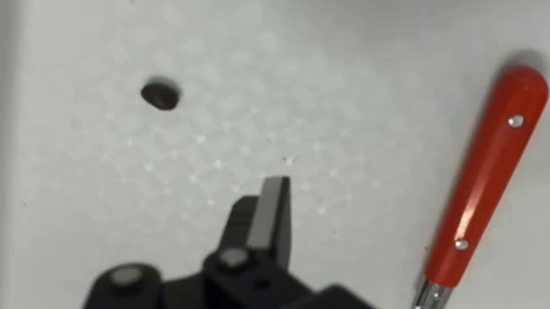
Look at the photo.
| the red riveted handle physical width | 1.6 centimetres |
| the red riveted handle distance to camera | 19.4 centimetres |
